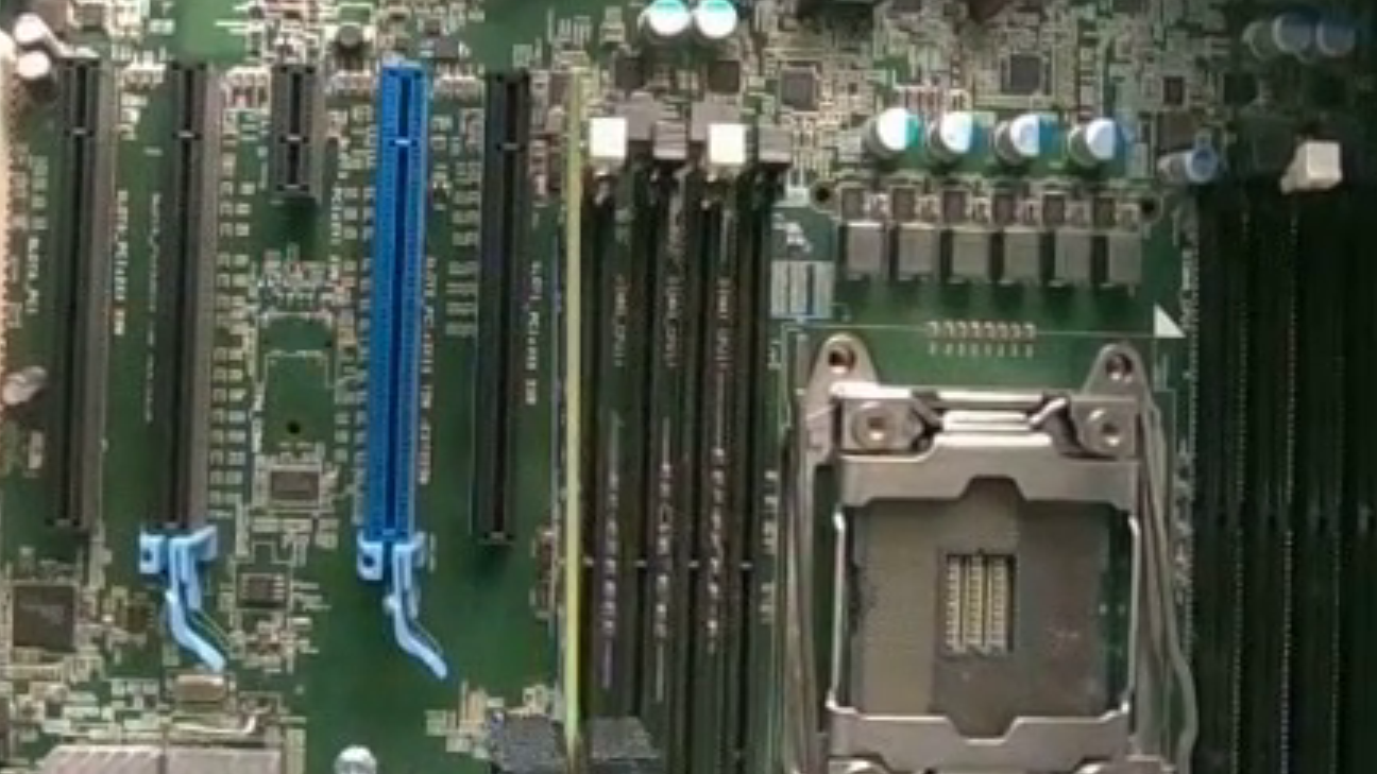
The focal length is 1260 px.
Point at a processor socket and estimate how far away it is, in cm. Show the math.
Location: (989, 594)
Edge pixels: (788, 598), (1161, 598)
Size in pixels = 1161 - 788 = 373 px
Actual size ~ 7.7 cm
Depth = focal length * actual size / size in pixels = 1260 * 7.7 / 373 = 26.0 cm
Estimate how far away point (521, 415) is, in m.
0.25
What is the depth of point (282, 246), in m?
0.25
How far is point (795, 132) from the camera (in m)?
0.25
